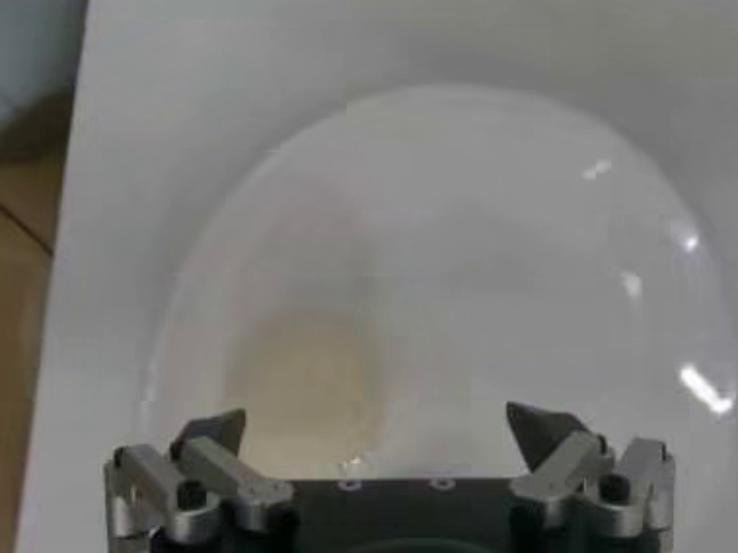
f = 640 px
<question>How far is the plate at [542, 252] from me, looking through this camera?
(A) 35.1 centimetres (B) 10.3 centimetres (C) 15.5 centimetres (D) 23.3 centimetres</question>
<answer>(A)</answer>
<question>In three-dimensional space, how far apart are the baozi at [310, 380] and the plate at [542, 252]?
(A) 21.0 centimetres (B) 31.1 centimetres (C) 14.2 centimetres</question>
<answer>(C)</answer>
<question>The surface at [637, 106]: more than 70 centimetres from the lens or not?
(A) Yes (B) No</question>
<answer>(B)</answer>
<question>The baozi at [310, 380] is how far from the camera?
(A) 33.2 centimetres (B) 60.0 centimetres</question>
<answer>(A)</answer>
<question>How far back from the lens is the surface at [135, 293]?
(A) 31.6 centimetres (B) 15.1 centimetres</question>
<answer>(A)</answer>
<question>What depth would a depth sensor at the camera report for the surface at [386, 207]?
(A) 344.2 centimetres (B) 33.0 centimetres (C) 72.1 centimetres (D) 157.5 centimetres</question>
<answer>(B)</answer>
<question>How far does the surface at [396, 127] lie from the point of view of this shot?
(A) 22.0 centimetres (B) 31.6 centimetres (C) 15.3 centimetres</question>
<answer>(B)</answer>
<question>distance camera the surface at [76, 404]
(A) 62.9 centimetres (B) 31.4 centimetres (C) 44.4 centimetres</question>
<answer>(B)</answer>
